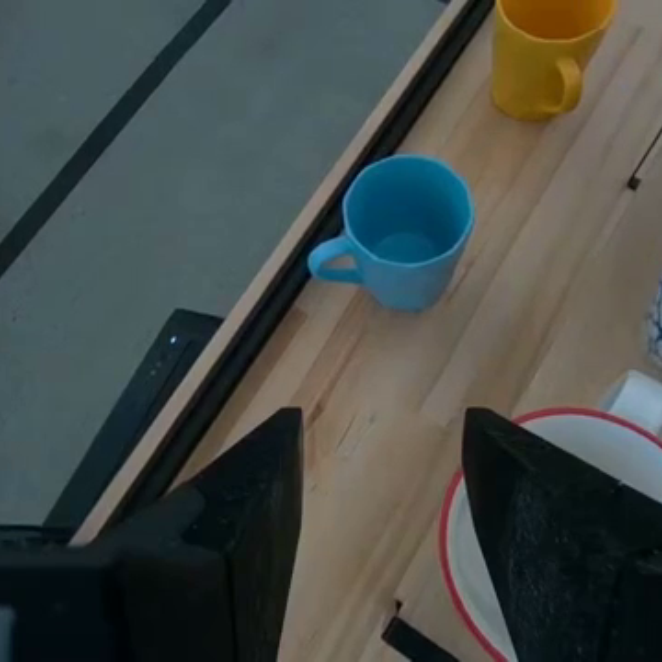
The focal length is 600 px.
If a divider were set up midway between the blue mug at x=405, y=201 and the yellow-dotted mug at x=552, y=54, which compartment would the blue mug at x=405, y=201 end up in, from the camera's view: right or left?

left

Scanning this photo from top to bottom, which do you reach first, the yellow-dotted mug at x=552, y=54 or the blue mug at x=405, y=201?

the yellow-dotted mug

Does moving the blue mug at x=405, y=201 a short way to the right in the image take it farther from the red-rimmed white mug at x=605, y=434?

no

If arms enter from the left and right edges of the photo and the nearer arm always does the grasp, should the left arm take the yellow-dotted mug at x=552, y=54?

no

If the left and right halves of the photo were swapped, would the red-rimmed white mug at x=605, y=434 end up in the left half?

yes

